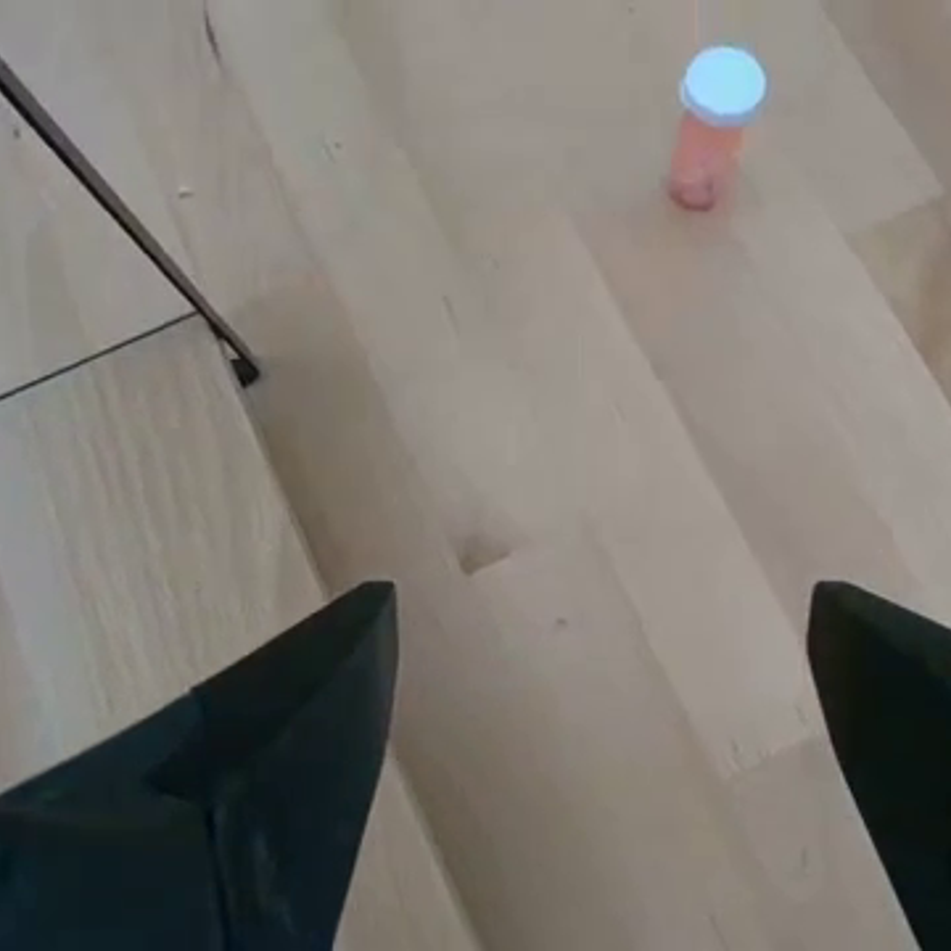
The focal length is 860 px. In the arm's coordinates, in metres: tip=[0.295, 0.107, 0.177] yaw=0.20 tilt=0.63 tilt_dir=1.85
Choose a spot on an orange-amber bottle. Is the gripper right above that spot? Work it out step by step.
Orange-amber bottle: pixel (722, 91)
Going straight down, the gripper lands at: (613, 680)
Offset right in the picture ≈ 0.038 m
Offset up in the picture ≈ 0.185 m
Picture right, in the arm's axes = (cos(yaw), sin(yaw)) = (cos(0.20), sin(0.20)) = (0.980, 0.199)
Picture up, in the arm's axes = (-sin(yaw), cos(yaw)) = (-0.199, 0.980)
Move = offset right * picture right + offset up * picture up = 0.038 * (0.980, 0.199) + 0.185 * (-0.199, 0.980) = (0.000, 0.189) m
New position = tip + move = (0.295, 0.107) + (0.000, 0.189) = (0.295, 0.296) m
Length of the move = sqrt(0.000^2 + 0.189^2) = 0.189 m
Lined up (within 0.02 m)? 0.189 >= 0.02, so no
